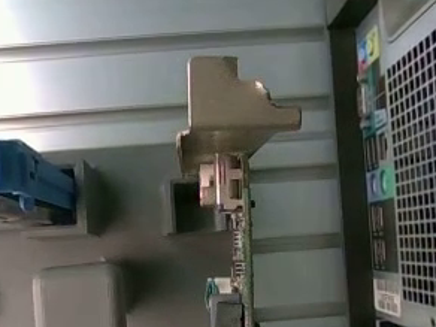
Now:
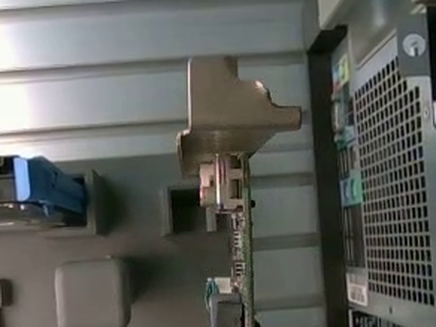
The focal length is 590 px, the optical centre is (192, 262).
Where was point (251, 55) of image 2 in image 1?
[266, 31]
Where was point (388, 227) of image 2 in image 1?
[432, 226]
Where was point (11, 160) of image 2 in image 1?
out of view
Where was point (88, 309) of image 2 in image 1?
[74, 326]
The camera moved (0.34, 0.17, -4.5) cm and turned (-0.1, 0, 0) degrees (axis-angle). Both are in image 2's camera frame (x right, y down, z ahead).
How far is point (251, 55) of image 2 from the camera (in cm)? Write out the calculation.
In image 1: (266, 31)
Lens distortion: small
With the camera's turn undone = (266, 31) rotated by (0.1, 0, 0) degrees = (266, 30)
Shift in y = 30 - 55 = -25 px
Pixels from centre = 30 - 262 = -232 px
Depth = (focal length * move down - pixels from centre * move ahead) / shift = (590 * 0.17 - (-232) * (-4.5)) / (-25) = (100.3 - 1044) / (-25) = -943.7 / (-25) = 37.7 cm
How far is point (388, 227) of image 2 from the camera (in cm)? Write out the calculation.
In image 1: (432, 226)
Lens distortion: small
With the camera's turn undone = (432, 226) rotated by (0.1, 0, 0) degrees = (432, 225)
Shift in x = 432 - 388 = 44 px
Pixels from centre = 432 - 192 = 240 px
Depth = (focal length * move right - pixels from centre * move ahead) / shift = (590 * 0.34 - 240 * (-4.5)) / 44 = (200.6 - (-1080)) / 44 = 1280.6 / 44 = 29.1 cm
